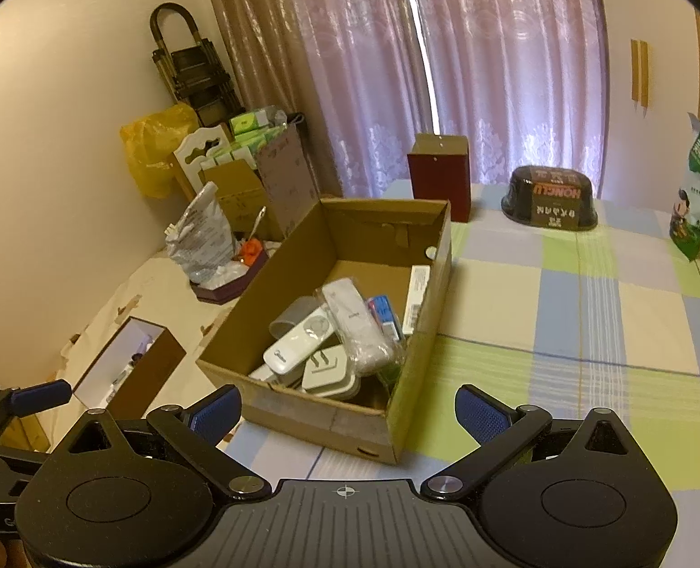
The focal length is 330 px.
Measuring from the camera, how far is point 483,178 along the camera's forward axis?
1543 millimetres

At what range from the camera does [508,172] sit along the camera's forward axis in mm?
1485

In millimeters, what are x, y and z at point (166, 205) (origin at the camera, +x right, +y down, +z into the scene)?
(-936, -414, 1521)

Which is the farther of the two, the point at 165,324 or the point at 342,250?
the point at 165,324

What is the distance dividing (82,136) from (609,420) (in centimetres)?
168.5

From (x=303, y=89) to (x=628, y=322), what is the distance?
174.1 centimetres

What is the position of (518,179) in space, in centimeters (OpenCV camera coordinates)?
(32.4, -20.4, 57.3)

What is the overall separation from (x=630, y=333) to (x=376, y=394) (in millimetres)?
385

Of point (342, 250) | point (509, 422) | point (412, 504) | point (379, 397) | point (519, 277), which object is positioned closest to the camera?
point (412, 504)

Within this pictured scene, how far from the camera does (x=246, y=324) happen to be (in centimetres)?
40.3

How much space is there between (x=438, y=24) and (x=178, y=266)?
1559mm

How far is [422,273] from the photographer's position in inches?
17.43

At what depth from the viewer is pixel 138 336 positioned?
97.6 cm

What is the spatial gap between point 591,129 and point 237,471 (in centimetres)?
166.6

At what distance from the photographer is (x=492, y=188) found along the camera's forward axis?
0.716 m

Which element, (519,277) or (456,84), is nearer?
(519,277)

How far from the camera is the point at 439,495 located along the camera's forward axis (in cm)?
5.2

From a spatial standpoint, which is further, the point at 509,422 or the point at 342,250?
the point at 342,250

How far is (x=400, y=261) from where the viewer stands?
0.568 meters

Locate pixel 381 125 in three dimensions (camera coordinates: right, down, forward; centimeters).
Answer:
(15.7, -79.7, 156.0)

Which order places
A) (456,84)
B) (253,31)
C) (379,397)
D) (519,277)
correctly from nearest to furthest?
(379,397) < (519,277) < (456,84) < (253,31)

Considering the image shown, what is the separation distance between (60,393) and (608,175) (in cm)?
178.7

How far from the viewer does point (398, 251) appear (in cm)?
55.4
